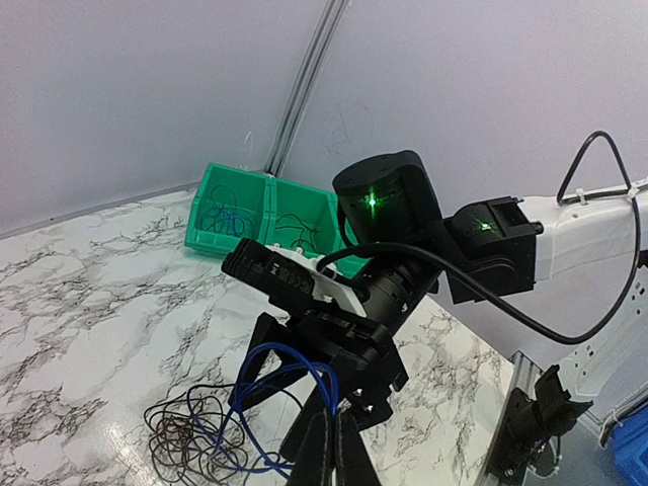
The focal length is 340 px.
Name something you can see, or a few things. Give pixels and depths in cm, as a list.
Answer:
- green bin [235,172]: 59.6 cm

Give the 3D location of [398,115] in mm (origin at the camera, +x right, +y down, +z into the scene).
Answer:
(137, -269, 644)

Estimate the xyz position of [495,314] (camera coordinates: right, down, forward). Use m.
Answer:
(0.341, 0.133, 0.641)

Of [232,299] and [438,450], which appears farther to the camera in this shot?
[232,299]

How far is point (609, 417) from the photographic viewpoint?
20.66 inches

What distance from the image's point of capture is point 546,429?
37.0cm

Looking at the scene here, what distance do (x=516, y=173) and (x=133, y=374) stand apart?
2.158 feet

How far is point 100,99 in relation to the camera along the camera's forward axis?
40.6 cm

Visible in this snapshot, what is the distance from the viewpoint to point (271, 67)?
25.24 inches

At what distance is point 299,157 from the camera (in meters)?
0.822

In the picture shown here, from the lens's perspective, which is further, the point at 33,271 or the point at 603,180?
the point at 603,180

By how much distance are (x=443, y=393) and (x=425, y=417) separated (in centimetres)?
6.4

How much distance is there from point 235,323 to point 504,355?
0.561 metres

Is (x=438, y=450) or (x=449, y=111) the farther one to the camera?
(x=449, y=111)

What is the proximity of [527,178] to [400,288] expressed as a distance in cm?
43.9

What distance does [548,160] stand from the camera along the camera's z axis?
499 millimetres

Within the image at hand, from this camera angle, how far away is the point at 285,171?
860mm

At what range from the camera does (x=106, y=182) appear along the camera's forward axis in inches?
19.93
